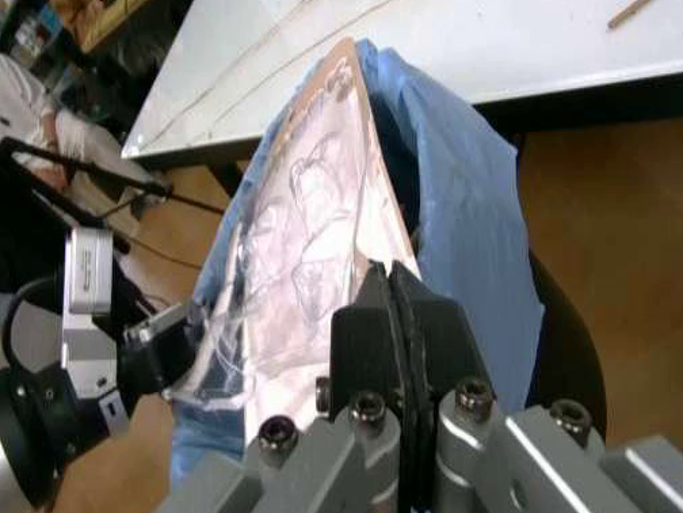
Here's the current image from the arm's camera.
If I'm looking through this camera, how far away is the flat packaging at pixel <305, 243> in millimetres? No need to be exact. Format: JSON -> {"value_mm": 206}
Where along the depth axis is the spot at pixel <21, 120>, counting from the camera in millimetres? No need to be exact. Format: JSON -> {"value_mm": 2281}
Taking the spot at pixel <170, 145> as the closer one, how much farther is the spot at pixel <58, 132> in millimetres? No need to be exact. Format: JSON -> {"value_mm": 1678}
Of the spot at pixel <107, 502> and the spot at pixel <609, 287>, which sits deeper in the scene? Format: JSON -> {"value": "spot at pixel <107, 502>"}
